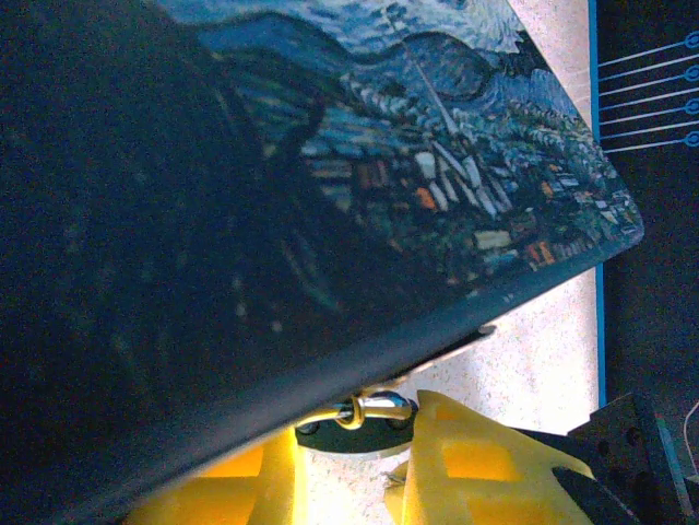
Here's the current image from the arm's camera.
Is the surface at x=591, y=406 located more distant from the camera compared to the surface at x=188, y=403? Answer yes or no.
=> yes
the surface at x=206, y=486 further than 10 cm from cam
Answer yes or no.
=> no
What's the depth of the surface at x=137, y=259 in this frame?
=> The surface at x=137, y=259 sits about 4.1 cm away.
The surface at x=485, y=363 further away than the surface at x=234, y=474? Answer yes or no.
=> yes
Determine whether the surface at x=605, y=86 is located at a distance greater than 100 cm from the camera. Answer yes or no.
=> no
